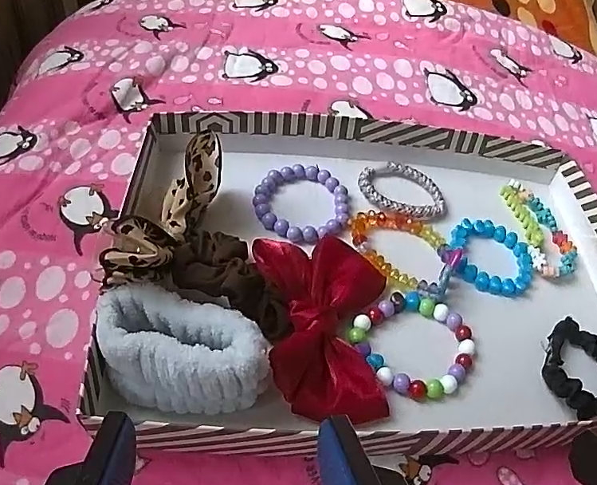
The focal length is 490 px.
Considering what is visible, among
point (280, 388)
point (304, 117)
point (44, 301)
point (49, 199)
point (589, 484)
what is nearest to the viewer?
point (589, 484)

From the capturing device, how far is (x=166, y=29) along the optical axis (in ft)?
1.556

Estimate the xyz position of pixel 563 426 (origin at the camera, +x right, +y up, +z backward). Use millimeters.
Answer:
(129, -80, -197)

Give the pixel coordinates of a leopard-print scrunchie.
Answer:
(159, 237)

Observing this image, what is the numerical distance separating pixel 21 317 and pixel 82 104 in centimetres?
20.7

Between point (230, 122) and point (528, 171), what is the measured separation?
24.1 cm

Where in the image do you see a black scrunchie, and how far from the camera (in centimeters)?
(586, 368), 26.2 centimeters

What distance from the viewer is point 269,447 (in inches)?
7.73

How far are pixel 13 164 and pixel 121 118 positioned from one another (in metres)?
0.099

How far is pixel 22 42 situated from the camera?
597 millimetres

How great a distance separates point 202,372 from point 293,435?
4.5 cm

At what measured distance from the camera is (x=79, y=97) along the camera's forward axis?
1.259ft

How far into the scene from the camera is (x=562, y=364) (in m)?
0.255

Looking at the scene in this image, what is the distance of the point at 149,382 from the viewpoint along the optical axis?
19.5cm

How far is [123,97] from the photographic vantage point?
394 mm

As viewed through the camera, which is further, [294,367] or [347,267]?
[347,267]

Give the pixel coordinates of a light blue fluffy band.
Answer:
[183,348]

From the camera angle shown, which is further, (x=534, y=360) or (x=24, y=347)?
(x=534, y=360)

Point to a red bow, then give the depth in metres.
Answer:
(327, 333), 0.239 metres

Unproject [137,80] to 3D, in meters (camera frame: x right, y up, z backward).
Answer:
(-0.138, 0.149, -0.407)

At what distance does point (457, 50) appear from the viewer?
48.5 centimetres
